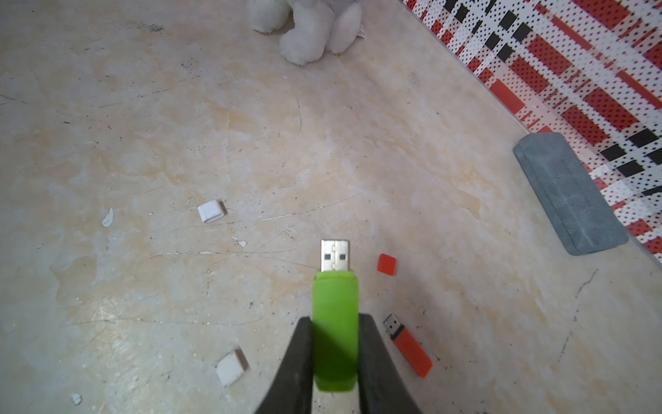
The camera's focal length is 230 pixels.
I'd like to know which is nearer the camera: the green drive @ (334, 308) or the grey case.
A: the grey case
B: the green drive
B
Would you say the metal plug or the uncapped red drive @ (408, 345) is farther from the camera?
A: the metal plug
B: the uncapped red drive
B
